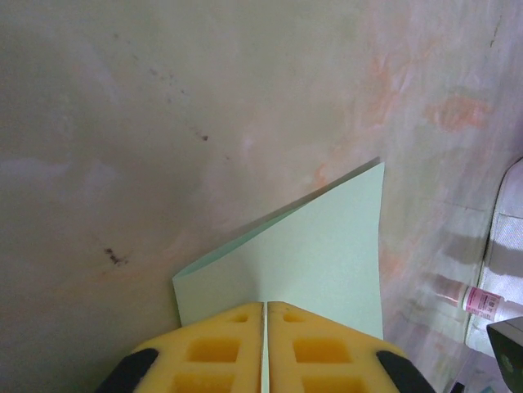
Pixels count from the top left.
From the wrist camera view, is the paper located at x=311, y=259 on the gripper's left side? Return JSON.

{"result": false}

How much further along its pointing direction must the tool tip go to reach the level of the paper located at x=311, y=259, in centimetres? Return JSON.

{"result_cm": 1.6}

